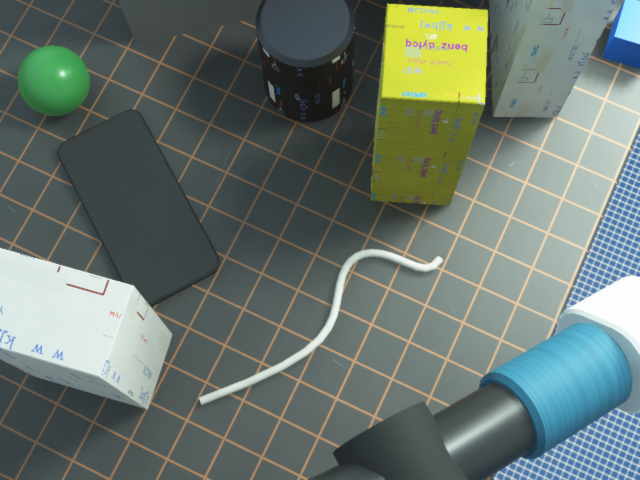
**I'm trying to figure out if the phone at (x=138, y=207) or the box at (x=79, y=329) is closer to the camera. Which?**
The box.

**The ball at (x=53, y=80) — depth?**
About 0.798 metres.

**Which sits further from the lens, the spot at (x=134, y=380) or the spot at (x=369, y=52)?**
The spot at (x=369, y=52).

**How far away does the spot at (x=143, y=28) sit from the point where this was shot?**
About 0.843 metres.

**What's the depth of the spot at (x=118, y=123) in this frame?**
About 0.836 metres.

